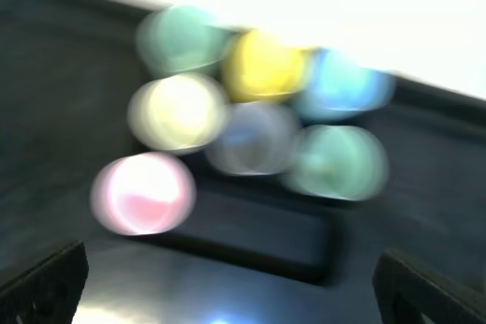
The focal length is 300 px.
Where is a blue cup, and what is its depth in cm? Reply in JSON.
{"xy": [343, 80], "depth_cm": 32.2}
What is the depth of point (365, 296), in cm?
36.5
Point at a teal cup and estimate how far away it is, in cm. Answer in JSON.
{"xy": [179, 37], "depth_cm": 30.4}
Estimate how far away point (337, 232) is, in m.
0.375
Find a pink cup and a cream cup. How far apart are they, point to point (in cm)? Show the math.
Pink cup: at (142, 193), depth: about 29.9 cm
Cream cup: at (177, 111), depth: about 29.6 cm
Difference in the image plane: about 8.7 cm
Depth difference = 29.9 - 29.6 = 0.3 cm
Distance = sqrt(difference in the image plane^2 + depth difference^2) = sqrt(8.7^2 + 0.3^2) = 8.7 cm
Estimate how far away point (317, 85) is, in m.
0.312
